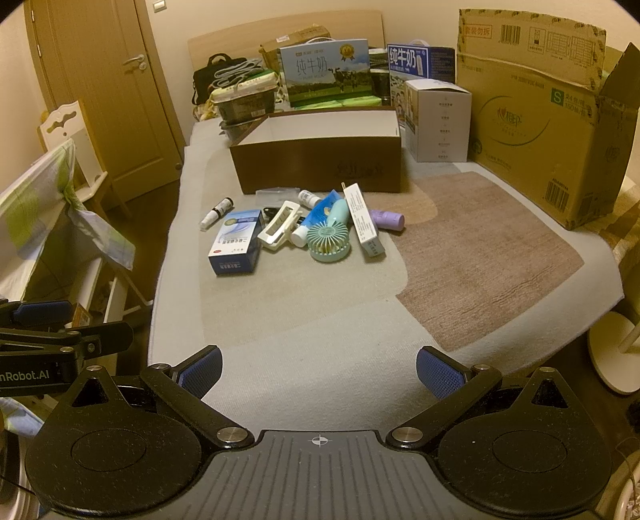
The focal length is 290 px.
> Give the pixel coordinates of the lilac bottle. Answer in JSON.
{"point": [387, 218]}
